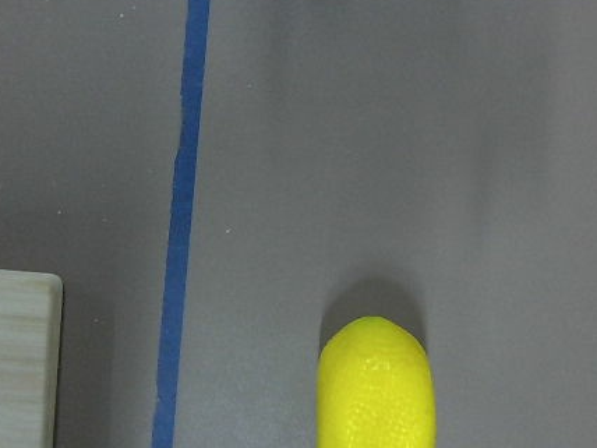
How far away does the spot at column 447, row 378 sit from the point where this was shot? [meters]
0.313 meters.
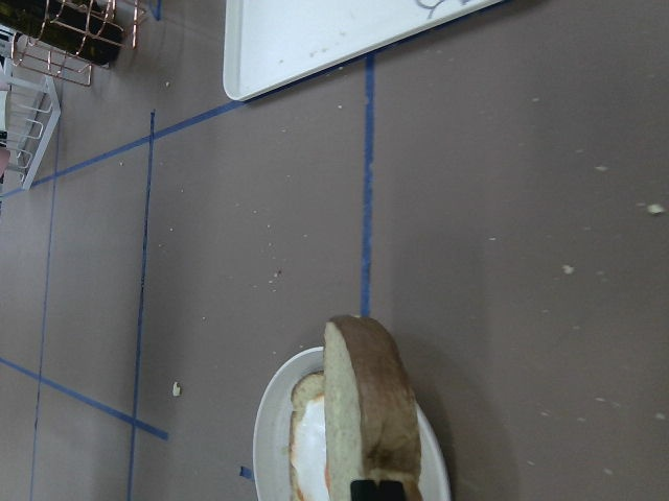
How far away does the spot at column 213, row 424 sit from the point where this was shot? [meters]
0.536 meters.
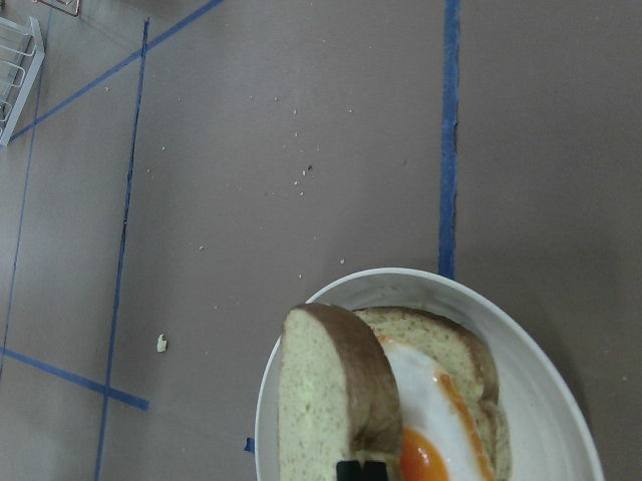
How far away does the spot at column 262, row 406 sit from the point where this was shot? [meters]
0.309 meters.
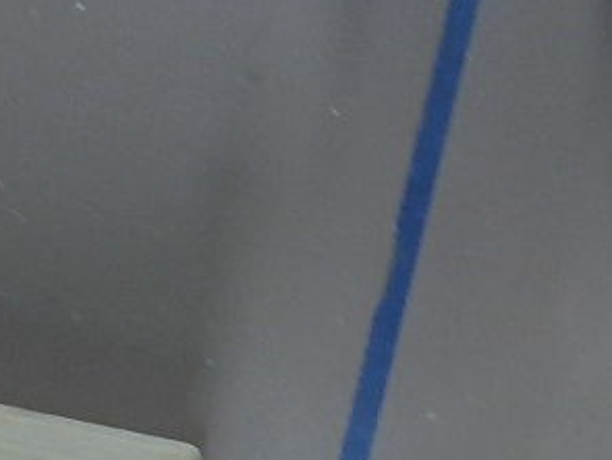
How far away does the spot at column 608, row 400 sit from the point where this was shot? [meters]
0.321 meters.
